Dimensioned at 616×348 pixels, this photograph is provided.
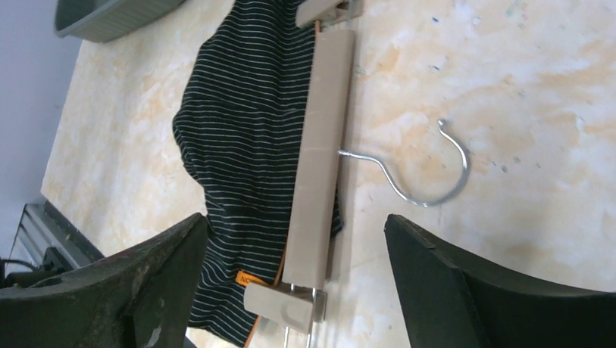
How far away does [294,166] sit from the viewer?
0.822 feet

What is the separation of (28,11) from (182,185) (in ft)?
1.86

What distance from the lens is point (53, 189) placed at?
60.2 centimetres

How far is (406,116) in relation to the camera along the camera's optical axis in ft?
0.71

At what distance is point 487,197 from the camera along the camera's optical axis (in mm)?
181

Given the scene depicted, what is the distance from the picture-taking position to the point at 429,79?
0.695 feet

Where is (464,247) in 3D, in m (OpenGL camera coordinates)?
(0.088, -0.041, -0.184)

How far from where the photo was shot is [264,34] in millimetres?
277

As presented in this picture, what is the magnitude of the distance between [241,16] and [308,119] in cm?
12.0

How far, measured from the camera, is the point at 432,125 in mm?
206

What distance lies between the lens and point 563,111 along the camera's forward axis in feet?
0.55

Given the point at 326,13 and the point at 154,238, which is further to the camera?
the point at 326,13

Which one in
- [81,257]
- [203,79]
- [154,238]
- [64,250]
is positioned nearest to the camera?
[154,238]

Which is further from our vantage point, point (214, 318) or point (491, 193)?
point (214, 318)

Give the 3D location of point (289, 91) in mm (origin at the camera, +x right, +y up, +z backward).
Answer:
(-15, 67, -269)

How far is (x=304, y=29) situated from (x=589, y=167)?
21.7 centimetres

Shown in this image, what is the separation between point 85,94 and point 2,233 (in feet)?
1.16

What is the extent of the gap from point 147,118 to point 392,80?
337 millimetres

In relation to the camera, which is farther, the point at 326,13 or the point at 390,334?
the point at 326,13

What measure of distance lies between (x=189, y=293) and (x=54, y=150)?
0.69 meters

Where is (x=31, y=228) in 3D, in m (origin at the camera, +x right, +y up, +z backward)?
(-0.539, -0.106, -0.631)

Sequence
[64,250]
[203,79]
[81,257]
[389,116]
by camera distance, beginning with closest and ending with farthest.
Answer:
[389,116] < [203,79] < [81,257] < [64,250]

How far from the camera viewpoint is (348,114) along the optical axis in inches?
9.64
